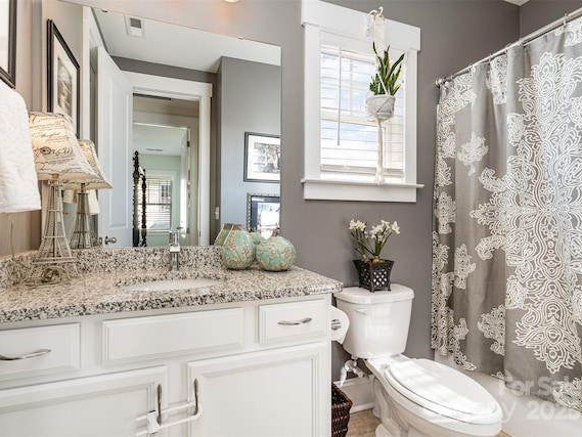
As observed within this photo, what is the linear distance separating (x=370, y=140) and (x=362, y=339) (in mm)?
1145

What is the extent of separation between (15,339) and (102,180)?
2.38 ft

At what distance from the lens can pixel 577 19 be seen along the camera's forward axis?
142 cm

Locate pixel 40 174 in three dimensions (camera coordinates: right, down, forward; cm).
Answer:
(-93, -16, 111)

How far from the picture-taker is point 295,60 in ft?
5.50

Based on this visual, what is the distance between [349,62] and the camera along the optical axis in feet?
6.00

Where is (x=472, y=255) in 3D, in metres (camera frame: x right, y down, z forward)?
(1.02, 0.21, 1.81)

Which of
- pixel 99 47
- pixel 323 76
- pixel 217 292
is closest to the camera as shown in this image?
pixel 217 292

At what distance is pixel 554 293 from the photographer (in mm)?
1470

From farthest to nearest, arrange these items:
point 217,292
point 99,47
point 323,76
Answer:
1. point 323,76
2. point 99,47
3. point 217,292

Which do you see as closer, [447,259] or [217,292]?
[217,292]

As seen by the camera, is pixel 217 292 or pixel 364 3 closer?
pixel 217 292

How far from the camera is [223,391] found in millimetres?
995

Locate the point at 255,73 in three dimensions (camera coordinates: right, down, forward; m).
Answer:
(-0.19, -0.75, 1.60)

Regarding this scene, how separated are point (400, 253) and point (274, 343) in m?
1.18

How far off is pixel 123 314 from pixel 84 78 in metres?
1.10

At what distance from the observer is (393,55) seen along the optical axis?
1921 millimetres

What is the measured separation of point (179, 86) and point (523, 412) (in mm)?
2364

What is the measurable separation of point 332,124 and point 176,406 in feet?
5.03

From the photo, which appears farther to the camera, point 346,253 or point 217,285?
point 346,253

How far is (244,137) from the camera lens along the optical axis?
159 cm

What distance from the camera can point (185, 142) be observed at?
4.87 ft

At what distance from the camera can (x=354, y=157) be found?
1870 mm
